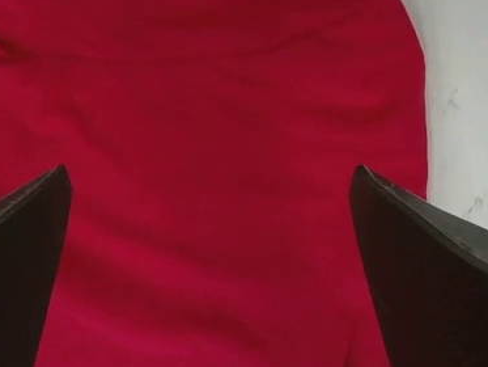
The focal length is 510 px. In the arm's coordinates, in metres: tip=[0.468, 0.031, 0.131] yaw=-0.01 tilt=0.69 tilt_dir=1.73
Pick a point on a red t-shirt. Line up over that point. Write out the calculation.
Red t-shirt: pixel (192, 43)
Going straight down, the gripper lands at: (240, 108)
Offset right in the picture ≈ -0.024 m
Offset up in the picture ≈ 0.033 m
Picture right, in the arm's axes = (cos(yaw), sin(yaw)) = (cos(-0.01), sin(-0.01)) = (1.000, -0.010)
Picture up, in the arm's axes = (-sin(yaw), cos(yaw)) = (0.010, 1.000)
Move = offset right × picture right + offset up × picture up = -0.024 × (1.000, -0.010) + 0.033 × (0.010, 1.000) = (-0.024, 0.033) m
Goal = tip + move = (0.468, 0.031) + (-0.024, 0.033) = (0.444, 0.064) m
Distance to move = √((-0.024)² + 0.033²) = 0.041 m
Lined up before the move (within 0.02 m)? 0.041 ≥ 0.02, so no
